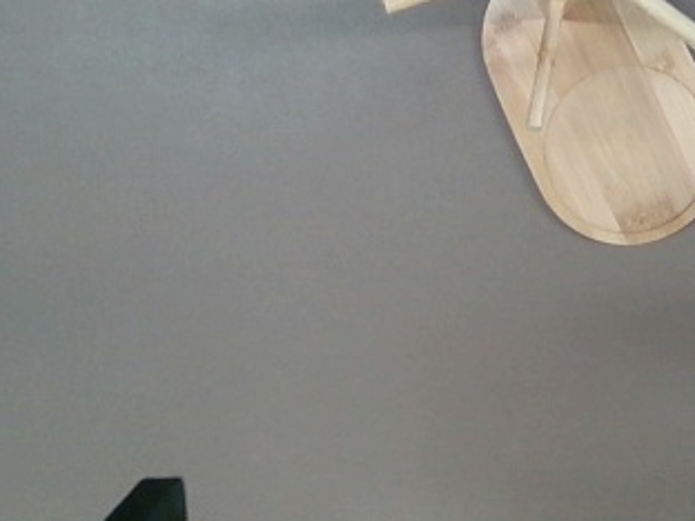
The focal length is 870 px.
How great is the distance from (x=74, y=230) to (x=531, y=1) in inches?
14.73

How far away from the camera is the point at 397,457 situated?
667 mm

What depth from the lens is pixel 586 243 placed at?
0.61m

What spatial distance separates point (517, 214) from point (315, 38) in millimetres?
193

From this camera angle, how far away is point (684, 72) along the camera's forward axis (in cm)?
56.7

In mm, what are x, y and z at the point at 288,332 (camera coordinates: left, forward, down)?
(41, 665, 53)

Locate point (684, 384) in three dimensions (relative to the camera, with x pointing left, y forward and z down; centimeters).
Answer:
(-24.9, 61.6, 9.3)

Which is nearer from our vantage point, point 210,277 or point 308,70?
point 308,70

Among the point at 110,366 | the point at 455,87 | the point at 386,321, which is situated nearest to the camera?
the point at 455,87

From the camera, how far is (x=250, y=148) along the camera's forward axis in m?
0.64

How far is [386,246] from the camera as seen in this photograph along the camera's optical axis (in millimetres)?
639

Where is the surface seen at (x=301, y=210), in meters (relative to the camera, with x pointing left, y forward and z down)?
(0.031, 0.646, -0.037)

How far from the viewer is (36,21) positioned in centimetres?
65.6

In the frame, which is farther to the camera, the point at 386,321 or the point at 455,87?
the point at 386,321

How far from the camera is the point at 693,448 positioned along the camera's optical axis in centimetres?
62.4

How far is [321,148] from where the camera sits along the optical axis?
2.082 feet

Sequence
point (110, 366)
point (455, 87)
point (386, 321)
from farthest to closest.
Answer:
point (110, 366) > point (386, 321) > point (455, 87)

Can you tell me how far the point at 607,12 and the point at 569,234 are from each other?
161 mm

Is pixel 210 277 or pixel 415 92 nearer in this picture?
pixel 415 92

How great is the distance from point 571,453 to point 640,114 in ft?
0.85

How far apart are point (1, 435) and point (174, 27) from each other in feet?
1.12

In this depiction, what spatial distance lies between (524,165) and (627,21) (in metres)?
0.12

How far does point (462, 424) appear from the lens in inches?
25.72
